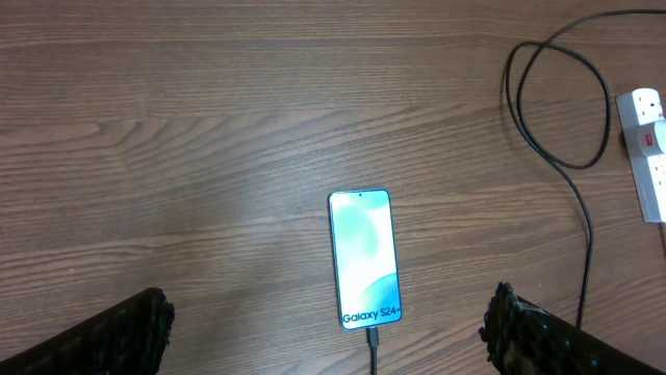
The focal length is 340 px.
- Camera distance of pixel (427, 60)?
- Its depth is about 17.9 in.
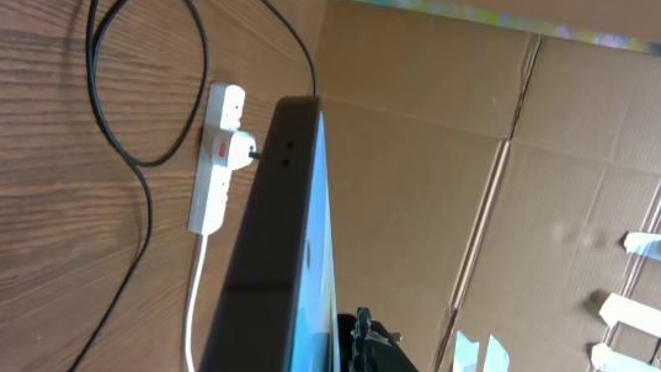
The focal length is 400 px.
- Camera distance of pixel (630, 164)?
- Its depth is about 30.4 in.
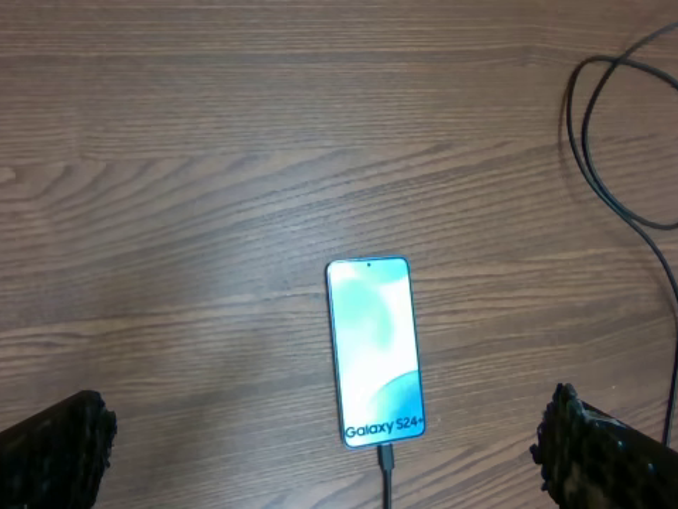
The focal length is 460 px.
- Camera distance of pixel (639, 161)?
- Its depth is about 20.0 in.
